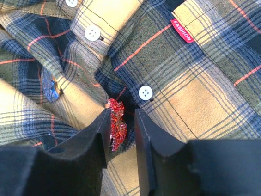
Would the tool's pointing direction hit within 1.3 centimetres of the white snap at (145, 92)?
no
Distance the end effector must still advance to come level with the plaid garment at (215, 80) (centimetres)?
1.8
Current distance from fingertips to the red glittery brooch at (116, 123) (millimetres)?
30
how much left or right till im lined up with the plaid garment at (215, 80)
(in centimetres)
7.7 to the right
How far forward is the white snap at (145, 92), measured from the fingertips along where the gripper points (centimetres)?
2.1
